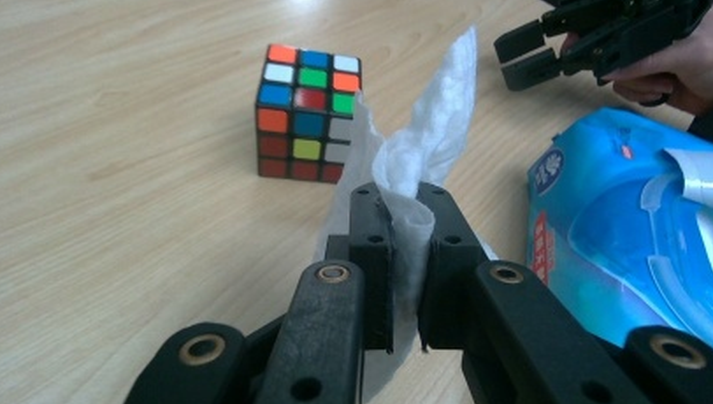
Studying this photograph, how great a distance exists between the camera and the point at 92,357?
0.164 m

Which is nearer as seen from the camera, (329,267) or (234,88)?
(329,267)

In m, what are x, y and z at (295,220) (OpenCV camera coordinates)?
(-0.035, 0.011, 0.223)

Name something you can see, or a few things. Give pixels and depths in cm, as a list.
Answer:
- blue wet-wipe pack (622, 229): 17.5 cm
- crumpled white wet wipe (438, 123): 10.3 cm

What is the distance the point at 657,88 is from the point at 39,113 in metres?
0.453

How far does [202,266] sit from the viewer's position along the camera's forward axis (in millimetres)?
197

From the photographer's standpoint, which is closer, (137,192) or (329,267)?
(329,267)

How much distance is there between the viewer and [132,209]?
8.22 inches

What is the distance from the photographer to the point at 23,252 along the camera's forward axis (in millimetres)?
185

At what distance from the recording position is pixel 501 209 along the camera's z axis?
256 millimetres

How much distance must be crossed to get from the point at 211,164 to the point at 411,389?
6.71 inches

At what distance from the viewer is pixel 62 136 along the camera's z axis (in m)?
0.230

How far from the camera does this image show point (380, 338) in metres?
0.081

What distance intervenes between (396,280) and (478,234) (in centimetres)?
17.0

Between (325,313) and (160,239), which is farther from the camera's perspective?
(160,239)

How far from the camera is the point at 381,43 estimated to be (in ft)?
1.159

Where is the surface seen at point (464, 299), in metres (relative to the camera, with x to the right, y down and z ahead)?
(0.022, 0.020, 0.078)

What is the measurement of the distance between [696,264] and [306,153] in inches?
7.70
